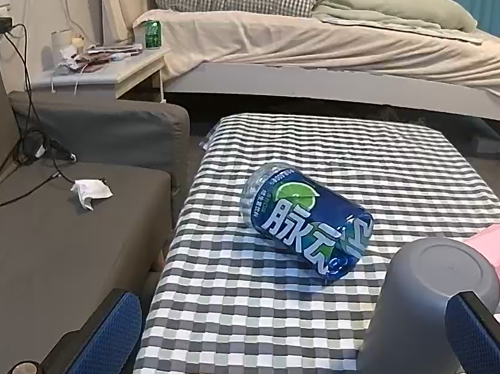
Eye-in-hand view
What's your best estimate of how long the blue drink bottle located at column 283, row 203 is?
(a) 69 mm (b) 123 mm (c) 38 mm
(b)

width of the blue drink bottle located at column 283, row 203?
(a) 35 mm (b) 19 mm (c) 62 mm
(c)

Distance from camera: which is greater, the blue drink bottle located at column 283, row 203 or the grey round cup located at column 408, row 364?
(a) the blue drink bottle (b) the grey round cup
(a)

